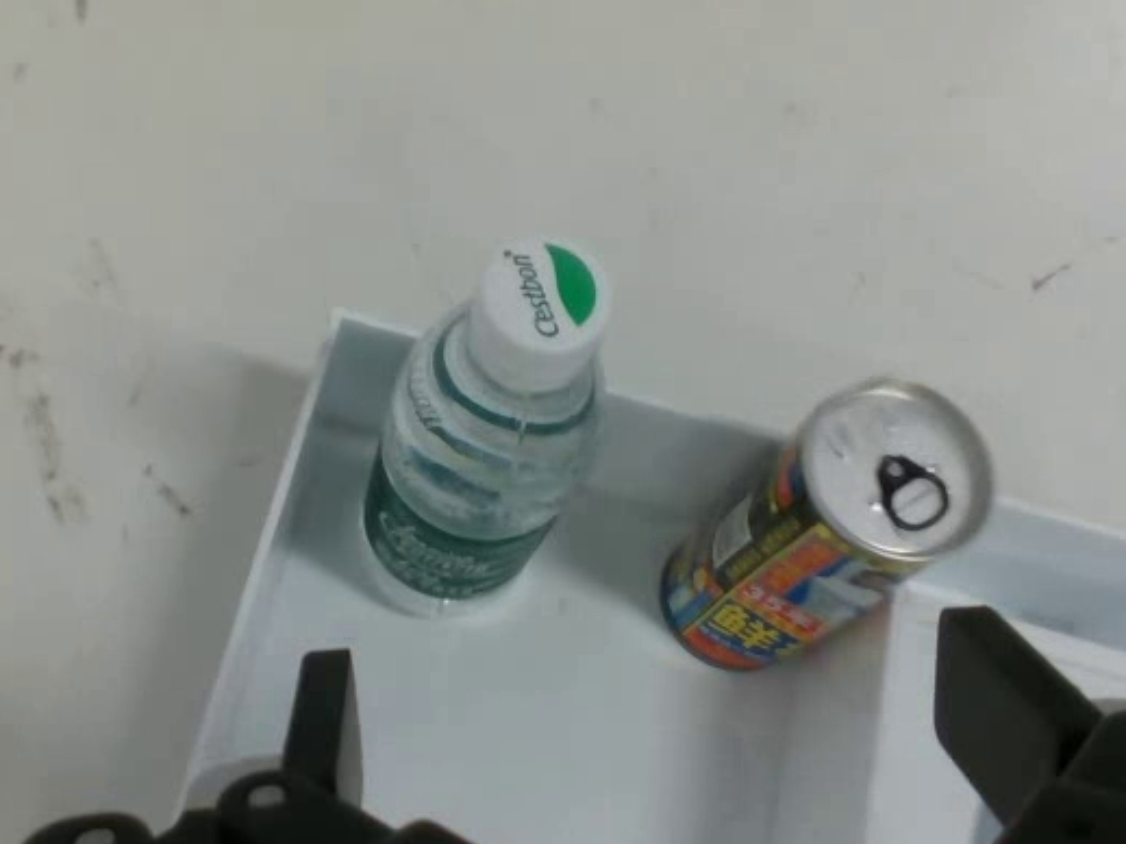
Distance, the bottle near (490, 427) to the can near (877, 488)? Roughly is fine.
11cm.
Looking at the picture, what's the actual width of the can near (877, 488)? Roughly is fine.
5cm.
